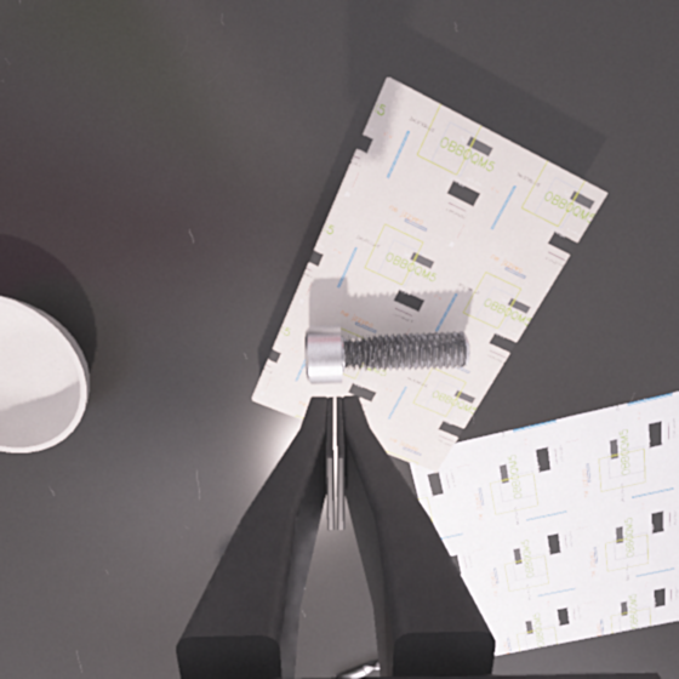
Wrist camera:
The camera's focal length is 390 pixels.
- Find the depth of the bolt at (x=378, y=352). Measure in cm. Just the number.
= 19.7
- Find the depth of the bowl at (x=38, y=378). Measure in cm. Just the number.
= 24.7
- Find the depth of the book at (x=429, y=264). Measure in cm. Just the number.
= 20.5
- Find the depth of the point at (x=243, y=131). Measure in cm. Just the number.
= 21.0
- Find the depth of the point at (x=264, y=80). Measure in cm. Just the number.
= 20.3
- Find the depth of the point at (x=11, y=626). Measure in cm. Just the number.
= 31.5
